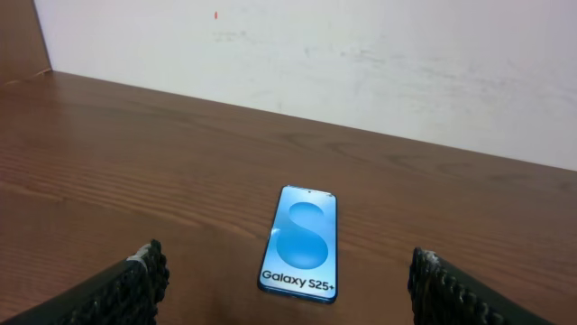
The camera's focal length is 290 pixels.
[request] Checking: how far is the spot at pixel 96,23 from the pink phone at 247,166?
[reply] I can't answer that: there isn't a pink phone in the photo.
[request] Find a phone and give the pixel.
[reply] 302,241
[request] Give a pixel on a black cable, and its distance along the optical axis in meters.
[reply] I'd need a view that shows the black cable, and this one doesn't.
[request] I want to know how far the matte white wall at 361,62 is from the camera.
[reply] Approximately 0.550 m.
